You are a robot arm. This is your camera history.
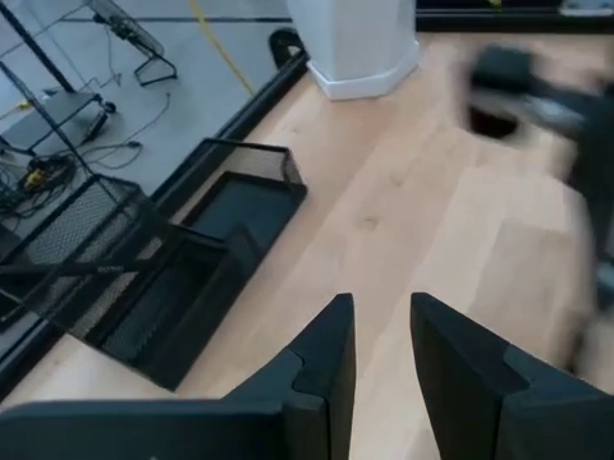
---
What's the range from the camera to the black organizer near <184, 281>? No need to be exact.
From where the picture was taken, the black organizer near <184, 281> is about 350 millimetres away.
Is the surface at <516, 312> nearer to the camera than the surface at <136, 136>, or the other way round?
The surface at <136, 136> and the surface at <516, 312> differ in depth, and the closer of them is the surface at <516, 312>.
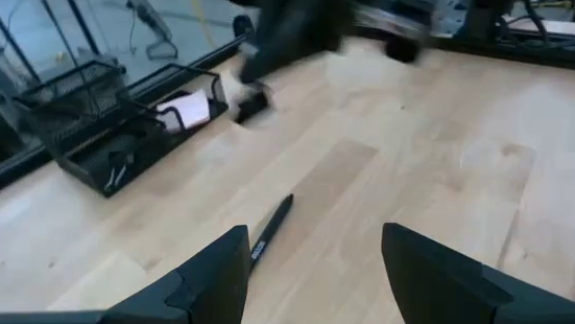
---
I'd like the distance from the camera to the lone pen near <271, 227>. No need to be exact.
The depth of the lone pen near <271, 227> is 305 millimetres.
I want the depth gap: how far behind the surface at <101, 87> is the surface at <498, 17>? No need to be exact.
From the viewpoint, the surface at <498, 17> is farther than the surface at <101, 87> by approximately 116 millimetres.
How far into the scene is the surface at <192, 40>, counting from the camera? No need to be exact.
From where the picture was taken, the surface at <192, 40> is about 3180 millimetres away.
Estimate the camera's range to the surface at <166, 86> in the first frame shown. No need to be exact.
The surface at <166, 86> in the first frame shown appears at a camera distance of 2728 millimetres.
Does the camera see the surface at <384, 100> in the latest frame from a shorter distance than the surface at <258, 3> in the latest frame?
Nope.
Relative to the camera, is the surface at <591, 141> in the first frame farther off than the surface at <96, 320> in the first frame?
Nope.
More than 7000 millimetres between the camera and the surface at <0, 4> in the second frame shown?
Nope.
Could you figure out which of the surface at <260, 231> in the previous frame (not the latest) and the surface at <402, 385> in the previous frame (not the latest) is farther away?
Checking the surface at <260, 231> in the previous frame (not the latest) against the surface at <402, 385> in the previous frame (not the latest), the farther from the camera turns out to be the surface at <260, 231> in the previous frame (not the latest).
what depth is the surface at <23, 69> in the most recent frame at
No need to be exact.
Along the camera's viewing axis, the surface at <23, 69> in the most recent frame is 2560 millimetres out.
